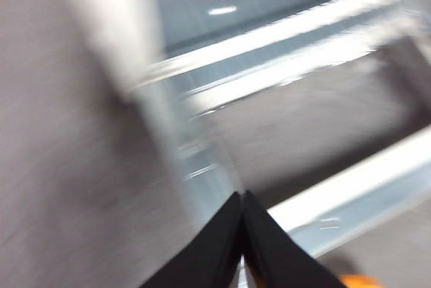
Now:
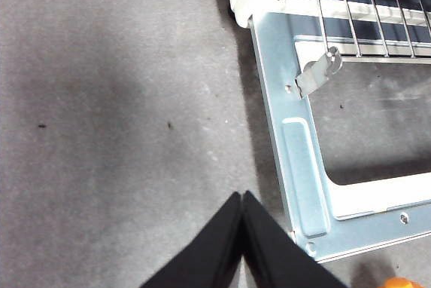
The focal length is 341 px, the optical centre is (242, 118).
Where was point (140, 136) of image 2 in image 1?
[79, 226]
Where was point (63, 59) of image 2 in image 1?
[1, 187]
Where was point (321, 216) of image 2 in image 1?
hidden
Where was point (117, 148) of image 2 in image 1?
[63, 244]
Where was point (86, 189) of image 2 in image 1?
[47, 286]
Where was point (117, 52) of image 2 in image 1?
[42, 162]
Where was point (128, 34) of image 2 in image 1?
[47, 142]
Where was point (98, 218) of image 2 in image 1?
out of view
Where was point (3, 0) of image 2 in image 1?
out of view
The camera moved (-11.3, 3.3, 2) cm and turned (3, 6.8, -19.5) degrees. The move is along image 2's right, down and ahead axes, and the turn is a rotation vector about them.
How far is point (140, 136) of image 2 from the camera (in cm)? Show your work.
Same point in image 1: (79, 226)
Lens distortion: small
Without the rotation = (79, 226) rotated by (-3, -6.8, 19.5) degrees = (-9, 181)
Disparity in x = -9 - 140 = -149 px
Pixels from centre = -9 - 242 = -251 px
Depth = (focal length · move right - pixels from centre · move ahead) / disparity = (341 · (-11.3) - (-251) · 2) / (-149) = (-3853.3 - (-502)) / (-149) = -3351.3 / (-149) = 22.5 cm
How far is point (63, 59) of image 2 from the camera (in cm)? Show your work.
Same point in image 1: (1, 187)
Lens distortion: small
Without the rotation = (1, 187) rotated by (-3, -6.8, 19.5) degrees = (-81, 112)
Disparity in x = -81 - 63 = -144 px
Pixels from centre = -81 - 242 = -323 px
Depth = (focal length · move right - pixels from centre · move ahead) / disparity = (341 · (-11.3) - (-323) · 2) / (-144) = (-3853.3 - (-646)) / (-144) = -3207.3 / (-144) = 22.3 cm
